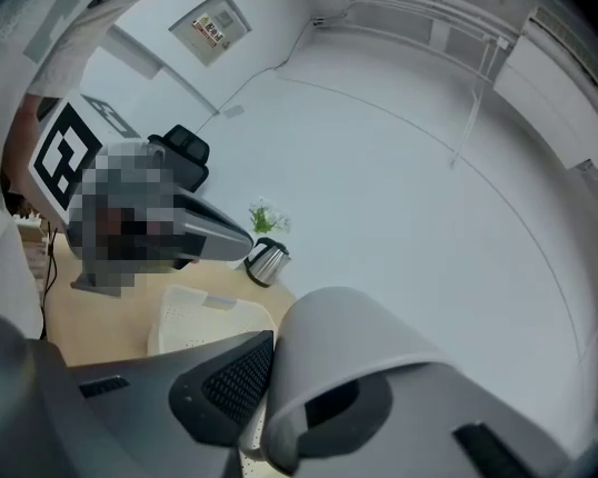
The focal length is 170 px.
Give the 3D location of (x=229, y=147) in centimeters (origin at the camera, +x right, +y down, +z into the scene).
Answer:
(-60.4, -83.9, 134.9)

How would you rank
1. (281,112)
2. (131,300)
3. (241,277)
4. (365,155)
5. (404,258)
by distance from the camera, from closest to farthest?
(131,300), (241,277), (404,258), (365,155), (281,112)

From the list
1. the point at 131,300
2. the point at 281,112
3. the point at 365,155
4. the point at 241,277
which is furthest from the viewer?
the point at 281,112

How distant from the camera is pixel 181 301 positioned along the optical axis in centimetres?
26.0

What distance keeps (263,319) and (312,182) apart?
3.019 ft

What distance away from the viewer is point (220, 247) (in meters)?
0.14

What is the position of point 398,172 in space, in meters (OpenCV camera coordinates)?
(0.617, -0.413, 0.954)

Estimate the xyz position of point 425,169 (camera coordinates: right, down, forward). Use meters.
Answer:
(0.792, -0.442, 0.910)

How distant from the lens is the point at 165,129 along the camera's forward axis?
41.64 inches

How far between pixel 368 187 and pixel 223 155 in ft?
4.02

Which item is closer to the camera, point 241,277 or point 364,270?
point 241,277

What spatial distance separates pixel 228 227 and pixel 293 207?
3.154 feet

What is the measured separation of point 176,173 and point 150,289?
42.41 inches

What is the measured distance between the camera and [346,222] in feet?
3.27

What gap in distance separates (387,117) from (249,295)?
1.44 meters

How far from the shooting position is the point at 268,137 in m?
1.25

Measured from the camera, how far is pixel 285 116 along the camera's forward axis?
4.073ft

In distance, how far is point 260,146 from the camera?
125.5 centimetres

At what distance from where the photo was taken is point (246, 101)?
1361 millimetres

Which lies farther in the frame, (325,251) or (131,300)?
(325,251)

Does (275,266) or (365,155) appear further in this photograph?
(365,155)

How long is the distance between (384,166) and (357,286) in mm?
755

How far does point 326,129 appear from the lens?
112.5cm
